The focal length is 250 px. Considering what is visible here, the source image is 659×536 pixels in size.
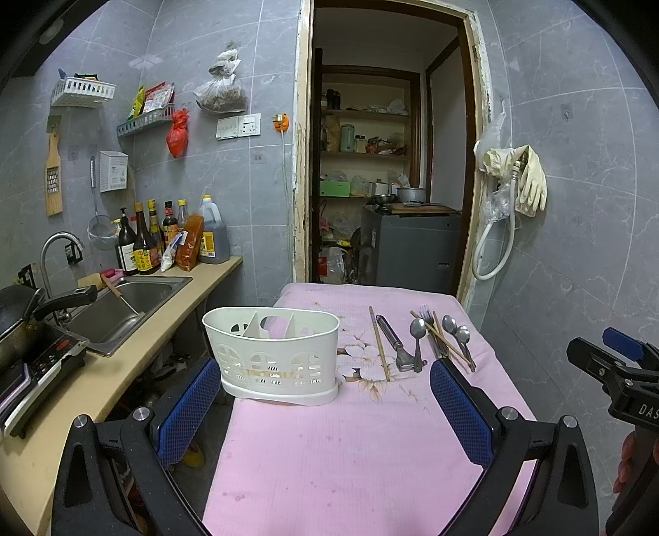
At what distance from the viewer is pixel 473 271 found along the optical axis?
0.818 metres

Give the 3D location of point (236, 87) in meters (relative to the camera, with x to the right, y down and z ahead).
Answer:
(-0.305, -0.682, 0.627)

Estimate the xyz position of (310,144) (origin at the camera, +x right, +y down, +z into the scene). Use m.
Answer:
(-0.057, -0.542, 0.859)

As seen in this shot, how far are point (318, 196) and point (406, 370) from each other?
5.402 ft

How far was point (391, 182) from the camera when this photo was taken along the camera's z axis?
198.5 cm

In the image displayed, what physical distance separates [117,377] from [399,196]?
163.6 cm

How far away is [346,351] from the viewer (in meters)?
0.465

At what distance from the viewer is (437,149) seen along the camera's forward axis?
155.9 cm

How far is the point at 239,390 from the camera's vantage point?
344mm

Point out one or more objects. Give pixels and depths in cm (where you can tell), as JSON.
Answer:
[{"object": "sink", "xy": [120, 305], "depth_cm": 66.6}, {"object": "pantry", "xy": [382, 185], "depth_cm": 197.0}, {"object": "white plastic utensil caddy", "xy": [273, 354], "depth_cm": 30.3}, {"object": "pink-clothed table", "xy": [350, 445], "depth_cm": 28.3}, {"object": "pan", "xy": [24, 330]}]

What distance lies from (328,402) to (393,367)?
0.461 ft

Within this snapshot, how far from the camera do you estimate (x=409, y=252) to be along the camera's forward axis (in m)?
1.291

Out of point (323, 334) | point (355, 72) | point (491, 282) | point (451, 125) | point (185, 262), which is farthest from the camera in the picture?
point (355, 72)

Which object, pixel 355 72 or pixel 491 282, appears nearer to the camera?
pixel 491 282

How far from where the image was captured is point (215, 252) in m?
0.844

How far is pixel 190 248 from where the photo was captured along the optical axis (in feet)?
2.611

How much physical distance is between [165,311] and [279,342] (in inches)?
17.12

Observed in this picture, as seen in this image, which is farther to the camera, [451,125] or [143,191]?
[451,125]
